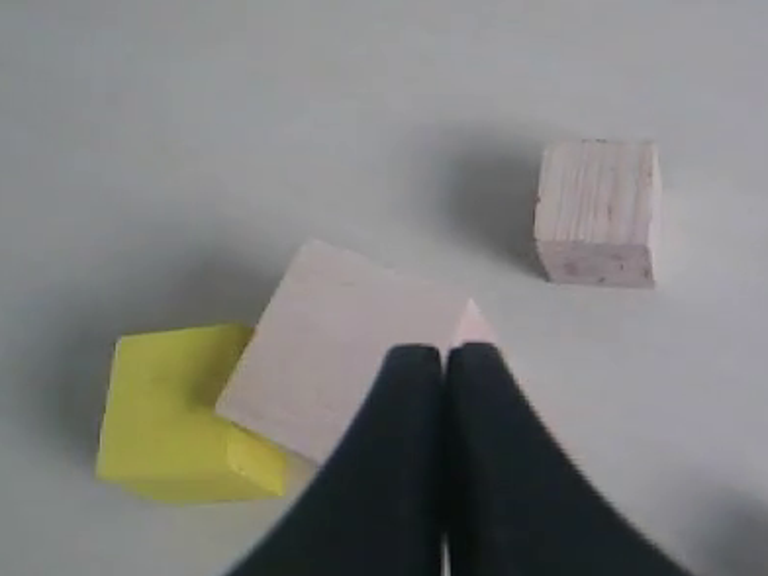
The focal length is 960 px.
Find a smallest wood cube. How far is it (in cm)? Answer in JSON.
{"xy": [598, 200], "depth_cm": 41.9}
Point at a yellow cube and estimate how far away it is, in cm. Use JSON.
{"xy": [167, 449], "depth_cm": 40.2}
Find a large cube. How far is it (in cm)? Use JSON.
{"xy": [328, 328], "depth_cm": 38.8}
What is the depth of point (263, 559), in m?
0.073
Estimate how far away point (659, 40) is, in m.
0.509
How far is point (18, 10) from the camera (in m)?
0.651
